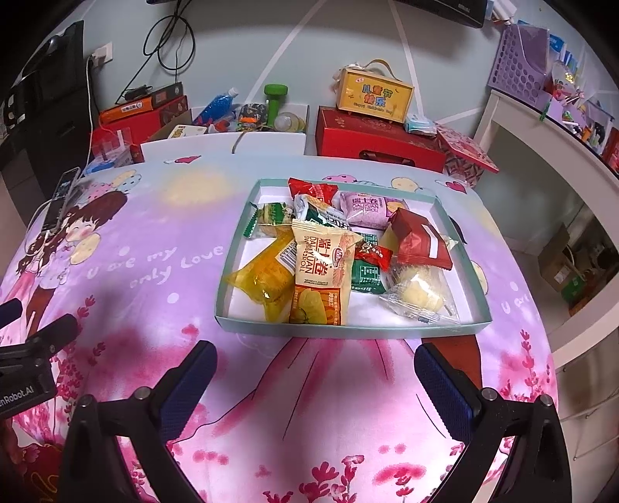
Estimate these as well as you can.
Q1. What is the distance between the camera and the shallow light-blue box tray at (x=348, y=332) in centimetres? Just the number.
A1. 21

Q2. Out of the point at (x=403, y=86) and the orange Swiss-roll pack at (x=321, y=278), which one is the farther away?
A2. point at (x=403, y=86)

Q3. Is the yellow carton at (x=373, y=94) at a shallower depth than the dark red pack at (x=422, y=243)?
A3. nope

Q4. Is the yellow pack at (x=267, y=278) or the pink pack at (x=368, y=209) the nearer one?
A4. yellow pack

Q5. Figure out whether the point at (x=469, y=254) or the point at (x=242, y=441) is nearer the camera.
A5. point at (x=242, y=441)

